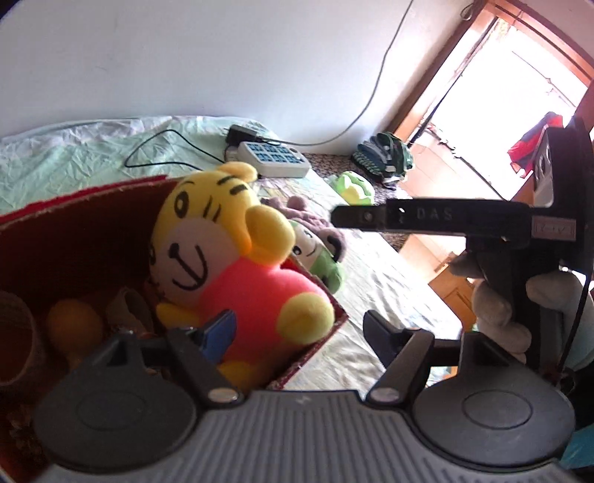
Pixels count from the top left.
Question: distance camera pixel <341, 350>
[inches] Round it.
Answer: ~14 in

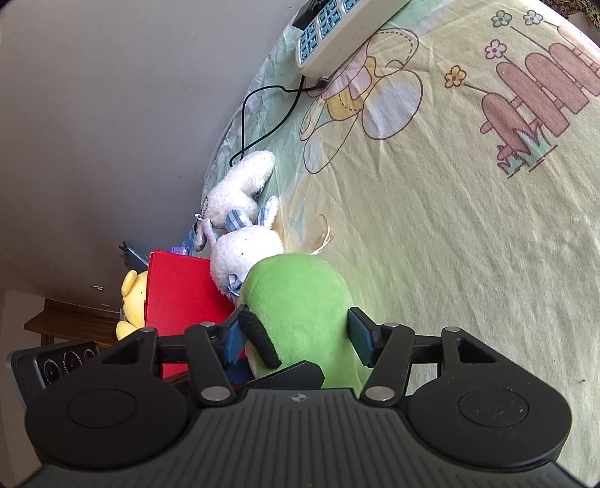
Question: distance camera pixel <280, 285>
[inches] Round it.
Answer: ~6 in

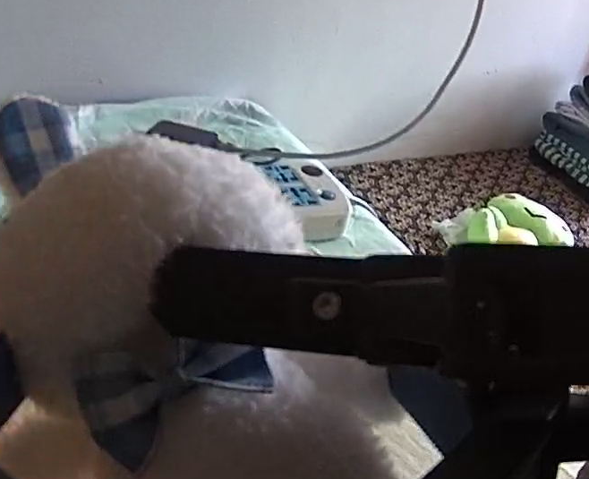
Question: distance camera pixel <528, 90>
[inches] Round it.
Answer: ~49 in

